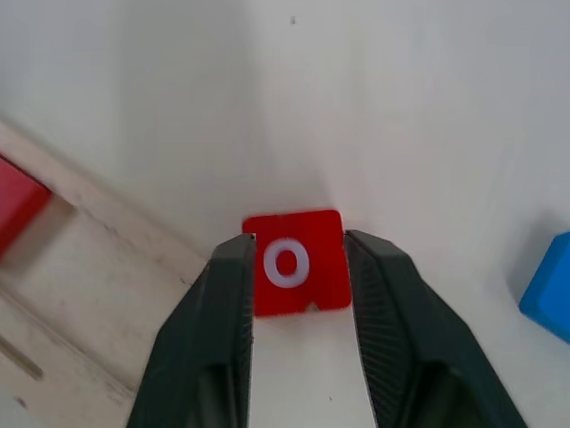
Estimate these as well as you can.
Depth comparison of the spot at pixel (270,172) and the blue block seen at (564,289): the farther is the spot at pixel (270,172).
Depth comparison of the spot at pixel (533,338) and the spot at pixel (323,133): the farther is the spot at pixel (323,133).
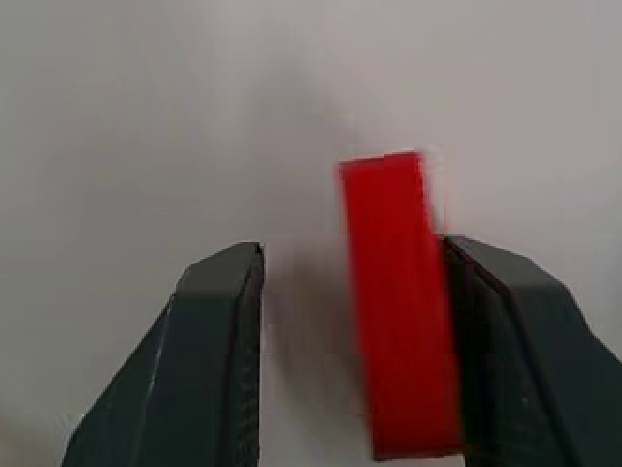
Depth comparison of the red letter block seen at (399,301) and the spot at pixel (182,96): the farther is the spot at pixel (182,96).
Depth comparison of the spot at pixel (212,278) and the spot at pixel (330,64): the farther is the spot at pixel (330,64).
